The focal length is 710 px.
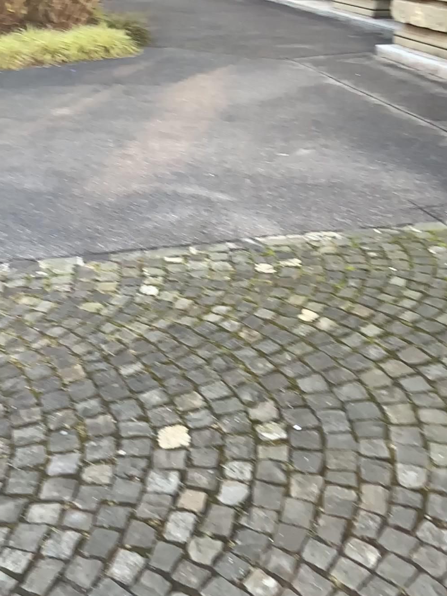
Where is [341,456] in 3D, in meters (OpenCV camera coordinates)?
(0.36, 0.48, 2.17)

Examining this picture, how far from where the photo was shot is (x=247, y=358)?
8.70 ft

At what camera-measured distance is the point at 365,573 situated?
1.77 metres

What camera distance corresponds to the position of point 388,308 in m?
3.02

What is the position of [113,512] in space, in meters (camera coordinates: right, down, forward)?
(-0.30, 0.59, 1.94)

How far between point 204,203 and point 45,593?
108 inches

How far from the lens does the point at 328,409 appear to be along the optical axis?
2.39 meters

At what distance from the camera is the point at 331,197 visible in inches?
166

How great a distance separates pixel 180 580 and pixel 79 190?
2840mm

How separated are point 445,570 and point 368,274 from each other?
1.71 metres

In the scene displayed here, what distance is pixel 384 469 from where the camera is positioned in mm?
2119

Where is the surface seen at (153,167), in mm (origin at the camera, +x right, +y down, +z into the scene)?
(-469, -874, 4761)

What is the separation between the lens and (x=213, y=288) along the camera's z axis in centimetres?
315

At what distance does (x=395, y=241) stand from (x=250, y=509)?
6.76 ft

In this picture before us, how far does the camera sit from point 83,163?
4771 mm

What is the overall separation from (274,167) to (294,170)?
0.15m

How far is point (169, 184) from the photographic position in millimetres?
4414
